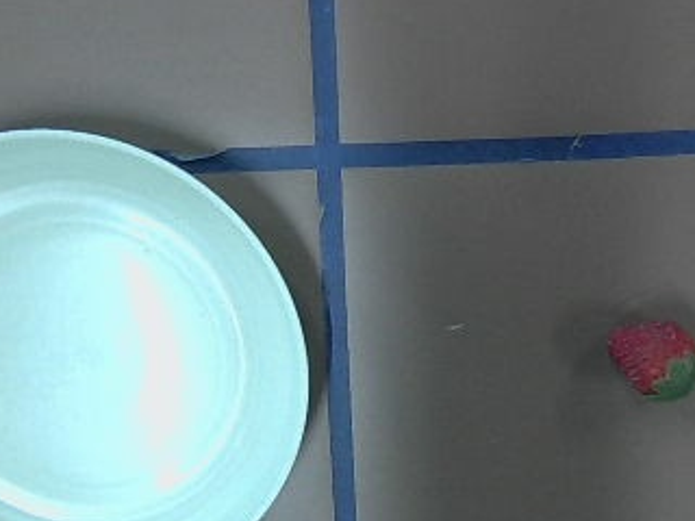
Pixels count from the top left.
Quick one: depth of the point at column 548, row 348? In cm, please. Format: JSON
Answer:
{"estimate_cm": 42}
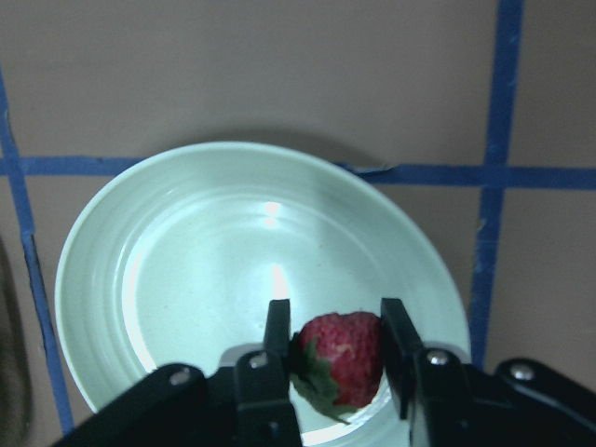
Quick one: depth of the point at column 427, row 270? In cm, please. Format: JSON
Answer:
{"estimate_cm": 19}
